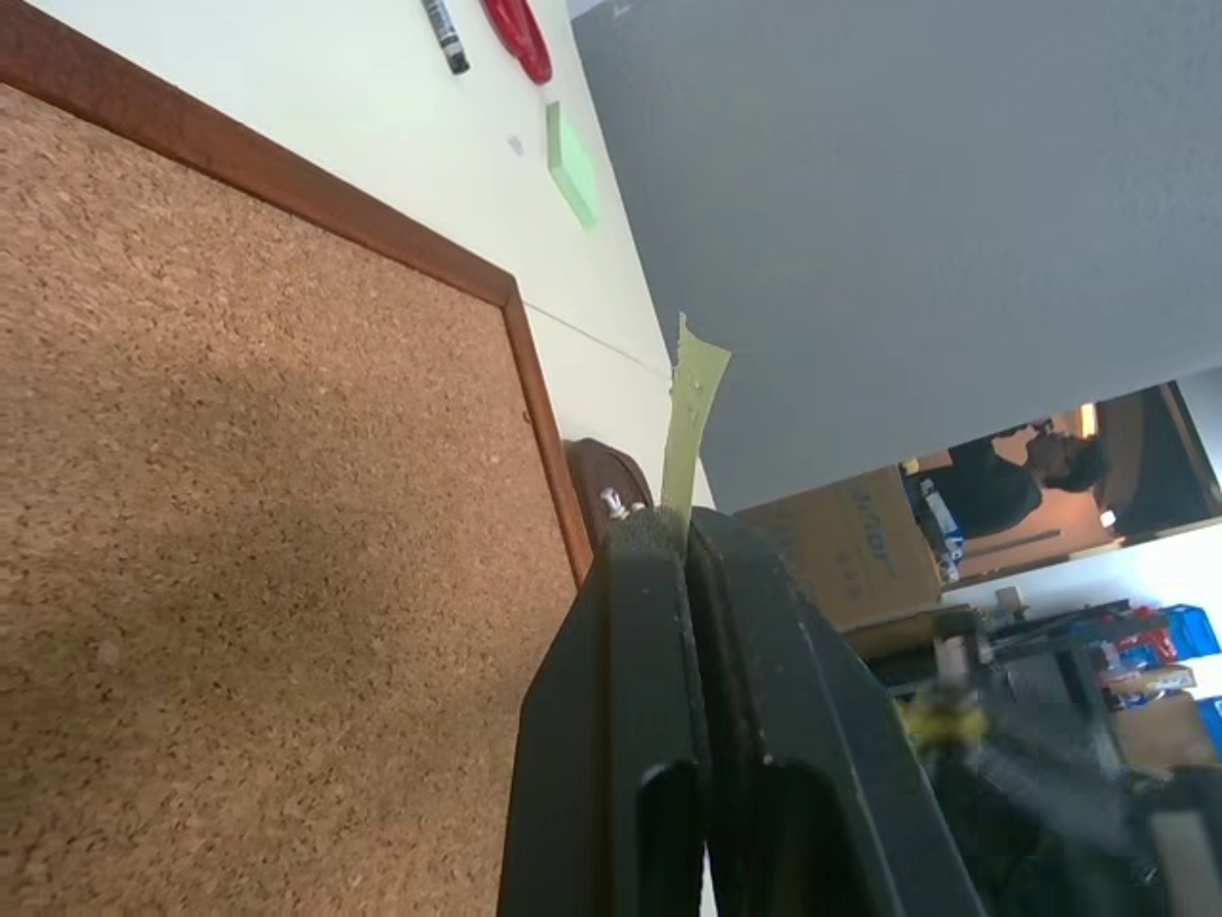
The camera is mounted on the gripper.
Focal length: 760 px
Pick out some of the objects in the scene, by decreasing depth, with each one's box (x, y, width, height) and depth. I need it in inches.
- green sticky note pad: [546, 101, 52, 126], 19.7 in
- black marker: [422, 0, 48, 75], 14.7 in
- brown leather case: [565, 439, 88, 107], 14.3 in
- cork board: [0, 86, 573, 829], 6.3 in

